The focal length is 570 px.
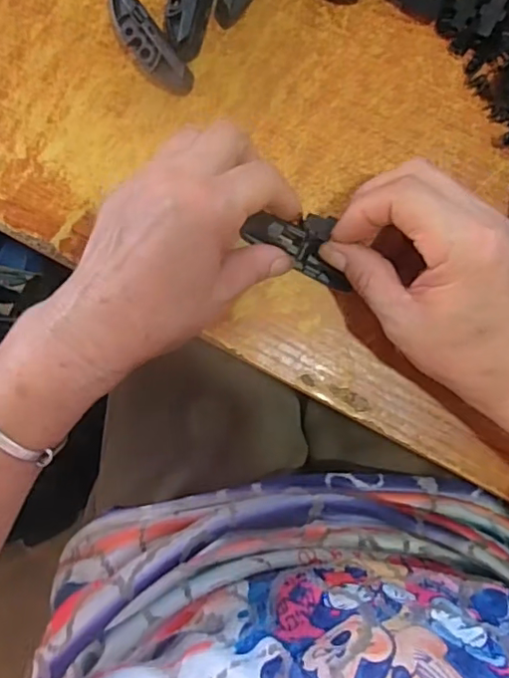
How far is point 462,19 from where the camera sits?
1.098 feet

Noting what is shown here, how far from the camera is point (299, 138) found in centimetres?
33.4

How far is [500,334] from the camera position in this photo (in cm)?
25.7

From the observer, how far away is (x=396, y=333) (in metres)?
0.278

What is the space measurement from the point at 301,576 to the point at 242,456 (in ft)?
0.451

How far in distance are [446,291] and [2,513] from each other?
228 millimetres

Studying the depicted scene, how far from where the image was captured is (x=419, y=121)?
33.9 cm

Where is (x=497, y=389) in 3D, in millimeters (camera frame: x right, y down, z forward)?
(111, 23, 264)

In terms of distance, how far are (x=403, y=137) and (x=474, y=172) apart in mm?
47

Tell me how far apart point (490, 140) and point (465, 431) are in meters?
0.176

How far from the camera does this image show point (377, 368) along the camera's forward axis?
0.335m

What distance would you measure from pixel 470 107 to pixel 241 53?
14.4 cm

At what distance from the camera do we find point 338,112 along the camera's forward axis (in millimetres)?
336

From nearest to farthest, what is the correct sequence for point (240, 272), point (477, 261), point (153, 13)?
point (477, 261) < point (240, 272) < point (153, 13)

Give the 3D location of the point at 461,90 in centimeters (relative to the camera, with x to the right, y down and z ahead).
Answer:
(12.7, -15.3, 34.0)

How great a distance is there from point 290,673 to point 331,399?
139 mm

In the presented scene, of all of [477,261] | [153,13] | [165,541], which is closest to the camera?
[477,261]

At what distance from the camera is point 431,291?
0.850 feet

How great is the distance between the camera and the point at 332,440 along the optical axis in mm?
461

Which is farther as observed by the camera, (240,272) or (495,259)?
(240,272)

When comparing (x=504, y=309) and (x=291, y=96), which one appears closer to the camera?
(x=504, y=309)

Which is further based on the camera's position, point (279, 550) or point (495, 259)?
point (279, 550)

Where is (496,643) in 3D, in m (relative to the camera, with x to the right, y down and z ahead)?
(0.107, 0.134, 0.263)
